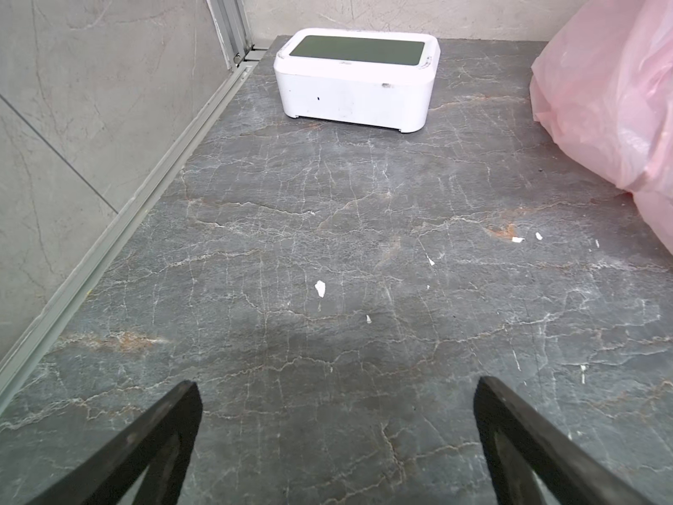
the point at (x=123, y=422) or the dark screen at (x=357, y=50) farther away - The dark screen at (x=357, y=50).
